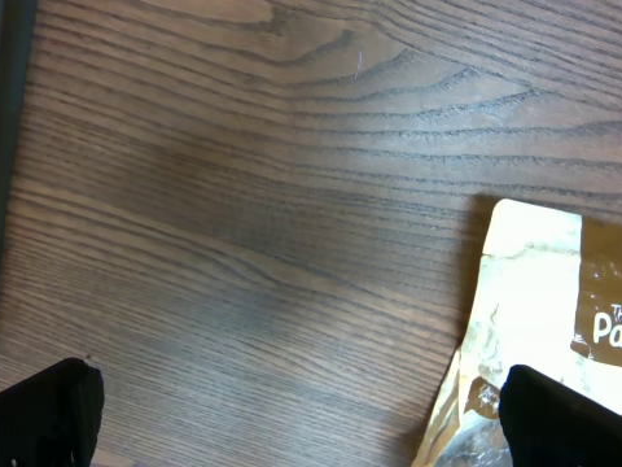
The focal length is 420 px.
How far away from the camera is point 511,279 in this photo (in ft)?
0.653

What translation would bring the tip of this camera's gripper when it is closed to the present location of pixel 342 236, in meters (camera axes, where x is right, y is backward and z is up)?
(0.021, -0.135, 0.032)

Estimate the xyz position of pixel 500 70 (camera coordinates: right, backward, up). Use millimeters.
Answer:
(93, -208, 80)

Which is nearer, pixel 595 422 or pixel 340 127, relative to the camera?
pixel 595 422

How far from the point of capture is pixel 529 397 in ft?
0.284

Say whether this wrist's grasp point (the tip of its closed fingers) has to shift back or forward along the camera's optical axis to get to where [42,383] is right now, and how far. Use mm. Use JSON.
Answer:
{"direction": "back", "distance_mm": 18}

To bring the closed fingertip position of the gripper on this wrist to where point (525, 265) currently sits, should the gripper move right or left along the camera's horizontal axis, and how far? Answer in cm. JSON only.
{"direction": "right", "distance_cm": 10.4}

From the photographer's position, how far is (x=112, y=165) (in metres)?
0.225

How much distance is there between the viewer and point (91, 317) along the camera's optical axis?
0.246 meters

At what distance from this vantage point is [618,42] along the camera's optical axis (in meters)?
0.204

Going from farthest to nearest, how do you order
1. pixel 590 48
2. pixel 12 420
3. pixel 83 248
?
pixel 83 248, pixel 590 48, pixel 12 420

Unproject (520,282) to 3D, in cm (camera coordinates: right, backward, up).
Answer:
(9.7, -19.8, -2.3)

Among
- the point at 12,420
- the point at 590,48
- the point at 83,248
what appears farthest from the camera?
the point at 83,248

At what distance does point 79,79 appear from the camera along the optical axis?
0.215m

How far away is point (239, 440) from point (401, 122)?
0.699 ft

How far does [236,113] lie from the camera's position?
0.217m

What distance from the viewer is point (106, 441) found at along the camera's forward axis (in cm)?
26.7

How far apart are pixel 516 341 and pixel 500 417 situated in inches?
4.85

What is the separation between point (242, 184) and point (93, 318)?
123mm

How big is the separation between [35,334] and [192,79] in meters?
0.181

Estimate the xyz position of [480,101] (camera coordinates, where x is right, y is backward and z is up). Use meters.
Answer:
(0.084, -0.212, 0.066)

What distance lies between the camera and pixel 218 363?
0.250 metres

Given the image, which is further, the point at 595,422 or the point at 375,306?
the point at 375,306

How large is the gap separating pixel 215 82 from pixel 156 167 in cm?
5.6

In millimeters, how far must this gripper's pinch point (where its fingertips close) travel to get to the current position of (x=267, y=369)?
163

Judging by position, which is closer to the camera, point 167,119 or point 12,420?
point 12,420

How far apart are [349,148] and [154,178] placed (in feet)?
0.347
